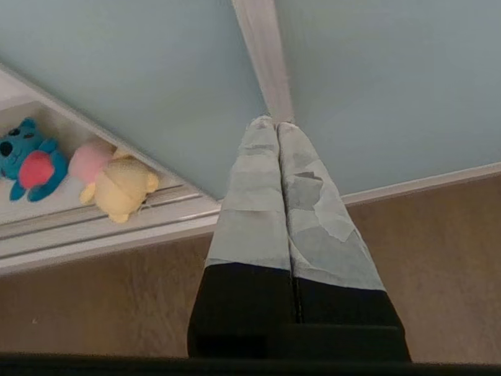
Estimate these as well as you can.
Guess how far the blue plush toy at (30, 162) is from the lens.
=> It's roughly 83.4 centimeters from the lens.
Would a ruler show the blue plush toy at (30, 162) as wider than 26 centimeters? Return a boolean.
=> False
